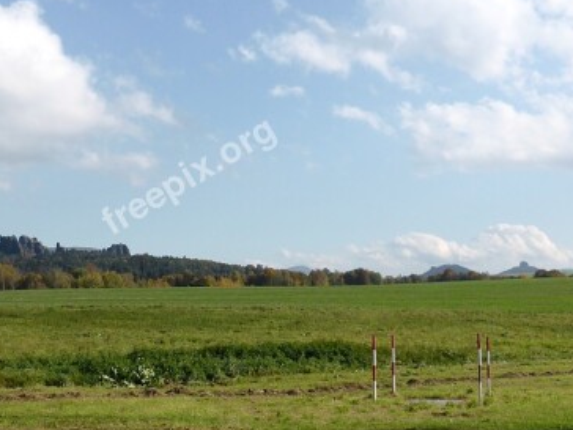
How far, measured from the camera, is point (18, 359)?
2467 cm

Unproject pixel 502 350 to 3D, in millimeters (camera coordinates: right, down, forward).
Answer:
(7603, 4818, 31191)

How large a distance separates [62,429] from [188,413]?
2.89 m

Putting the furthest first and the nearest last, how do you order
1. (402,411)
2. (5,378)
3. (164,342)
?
(164,342) → (5,378) → (402,411)

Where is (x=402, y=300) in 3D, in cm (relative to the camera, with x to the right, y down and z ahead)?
(955, 715, 7299)

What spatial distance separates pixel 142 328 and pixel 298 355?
552 inches

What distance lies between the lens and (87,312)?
1950 inches

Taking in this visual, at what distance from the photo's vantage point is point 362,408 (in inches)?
666

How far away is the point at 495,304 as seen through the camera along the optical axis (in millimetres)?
61928

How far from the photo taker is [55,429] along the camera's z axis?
1380cm

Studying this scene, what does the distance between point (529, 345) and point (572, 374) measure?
329 inches

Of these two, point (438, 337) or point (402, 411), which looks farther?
point (438, 337)

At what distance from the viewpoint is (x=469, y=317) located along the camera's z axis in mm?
46902

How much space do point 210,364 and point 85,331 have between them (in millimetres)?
14563

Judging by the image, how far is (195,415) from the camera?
15788mm

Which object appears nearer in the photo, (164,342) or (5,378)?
(5,378)

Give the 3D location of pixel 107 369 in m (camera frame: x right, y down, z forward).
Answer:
(-5.02, 4.35, 23.96)

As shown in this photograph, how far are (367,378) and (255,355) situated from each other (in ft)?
16.1

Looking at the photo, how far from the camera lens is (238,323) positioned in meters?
41.5

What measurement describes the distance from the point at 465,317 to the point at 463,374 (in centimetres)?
2306

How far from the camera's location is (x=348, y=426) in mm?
14175

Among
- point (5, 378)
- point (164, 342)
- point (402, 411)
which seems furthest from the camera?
point (164, 342)
